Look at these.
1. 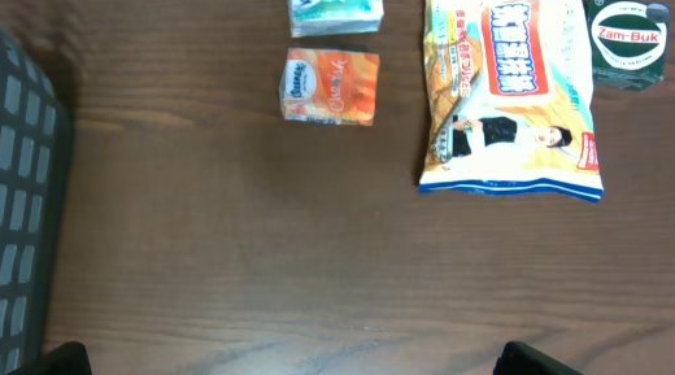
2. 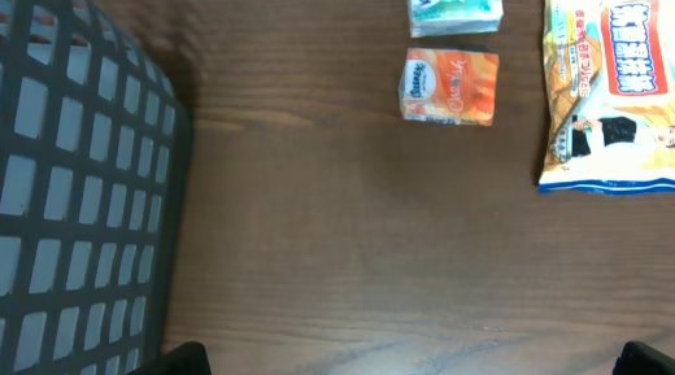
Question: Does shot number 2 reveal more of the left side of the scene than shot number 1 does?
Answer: Yes

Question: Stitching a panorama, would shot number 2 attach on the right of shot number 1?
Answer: No

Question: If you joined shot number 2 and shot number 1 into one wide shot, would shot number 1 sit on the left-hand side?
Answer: No

